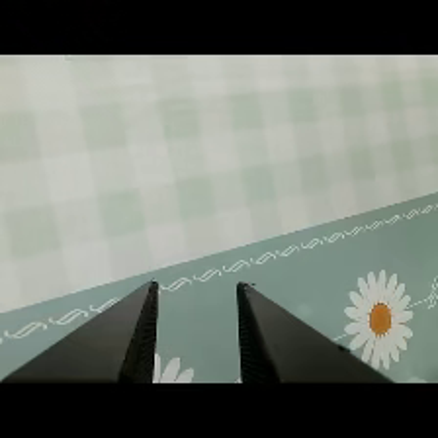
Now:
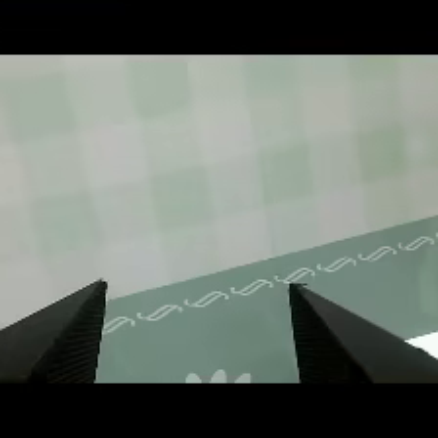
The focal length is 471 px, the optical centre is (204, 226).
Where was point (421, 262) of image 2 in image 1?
[296, 266]
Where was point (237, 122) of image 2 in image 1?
[163, 159]
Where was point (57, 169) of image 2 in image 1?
[29, 187]
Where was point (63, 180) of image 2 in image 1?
[34, 196]
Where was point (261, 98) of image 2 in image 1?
[179, 143]
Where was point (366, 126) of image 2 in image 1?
[251, 166]
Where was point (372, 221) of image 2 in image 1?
[261, 235]
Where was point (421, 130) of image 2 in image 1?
[286, 171]
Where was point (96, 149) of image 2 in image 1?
[60, 173]
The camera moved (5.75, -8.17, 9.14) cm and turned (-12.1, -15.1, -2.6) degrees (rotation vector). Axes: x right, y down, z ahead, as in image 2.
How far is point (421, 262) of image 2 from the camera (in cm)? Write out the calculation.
In image 1: (296, 266)
Lens distortion: small
Without the rotation = (296, 266) rotated by (12.1, 15.1, 2.6) degrees = (436, 172)
Shift in y = 172 - 262 = -90 px
Pixels from centre = 172 - 226 = -54 px
Depth = (focal length * move down - pixels from centre * move ahead) / shift = (471 * (-8.17) - (-54) * 9.14) / (-90) = (-3848.07 - (-493.56)) / (-90) = -3354.51 / (-90) = 37.3 cm
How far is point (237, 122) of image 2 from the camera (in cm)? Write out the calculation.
In image 1: (163, 159)
Lens distortion: small
Without the rotation = (163, 159) rotated by (12.1, 15.1, 2.6) degrees = (295, 52)
Shift in y = 52 - 122 = -70 px
Pixels from centre = 52 - 226 = -174 px
Depth = (focal length * move down - pixels from centre * move ahead) / shift = (471 * (-8.17) - (-174) * 9.14) / (-70) = (-3848.07 - (-1590.36)) / (-70) = -2257.71 / (-70) = 32.3 cm
